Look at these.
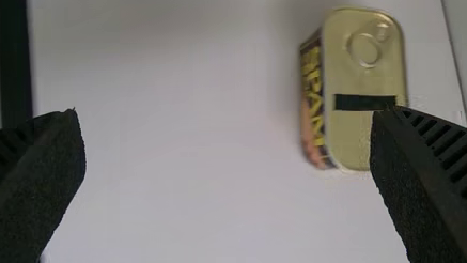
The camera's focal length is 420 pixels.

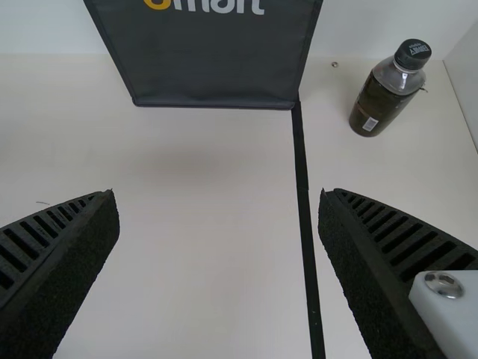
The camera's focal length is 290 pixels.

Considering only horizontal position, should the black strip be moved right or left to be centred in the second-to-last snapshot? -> left
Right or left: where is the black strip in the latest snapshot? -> right
